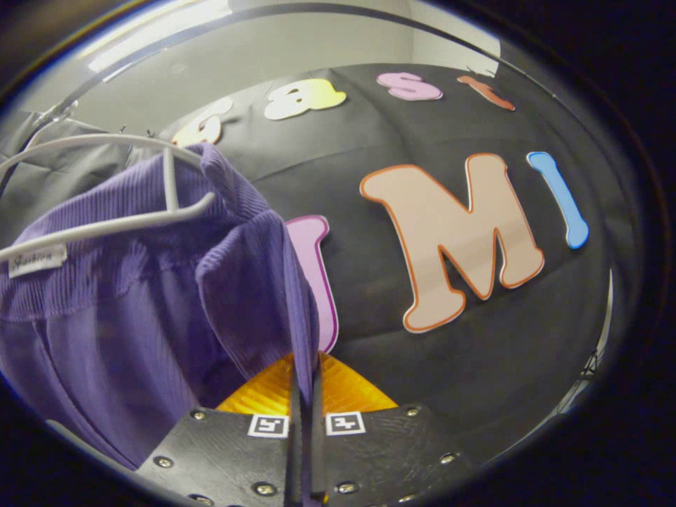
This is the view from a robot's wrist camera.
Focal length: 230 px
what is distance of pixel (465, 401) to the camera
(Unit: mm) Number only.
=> 278
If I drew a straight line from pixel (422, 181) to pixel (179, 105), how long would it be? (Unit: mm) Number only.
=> 950
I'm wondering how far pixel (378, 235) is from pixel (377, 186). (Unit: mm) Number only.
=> 93
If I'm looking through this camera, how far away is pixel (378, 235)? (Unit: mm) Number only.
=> 367
